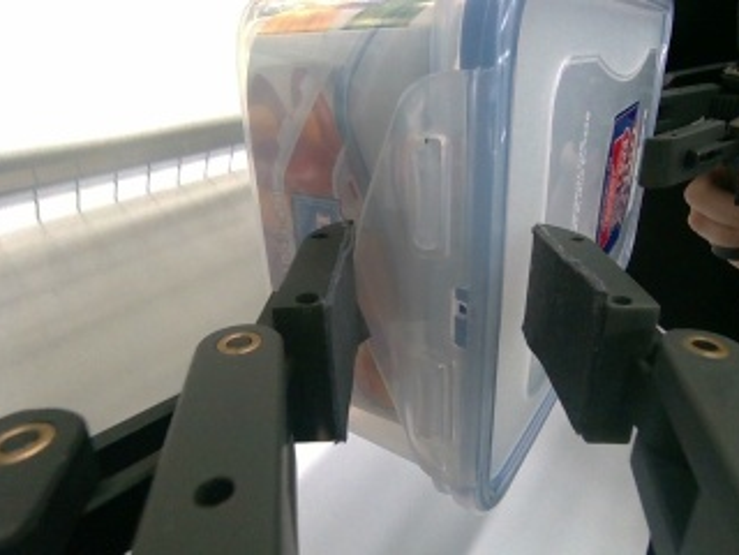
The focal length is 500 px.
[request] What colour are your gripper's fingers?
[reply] Black
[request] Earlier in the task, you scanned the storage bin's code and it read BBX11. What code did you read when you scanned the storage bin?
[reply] BBX11
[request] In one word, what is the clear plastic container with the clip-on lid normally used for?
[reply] Storage
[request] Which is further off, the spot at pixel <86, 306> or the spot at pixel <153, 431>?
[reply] the spot at pixel <86, 306>
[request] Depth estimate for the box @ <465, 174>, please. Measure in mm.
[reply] 103 millimetres
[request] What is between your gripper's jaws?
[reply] A clear plastic container
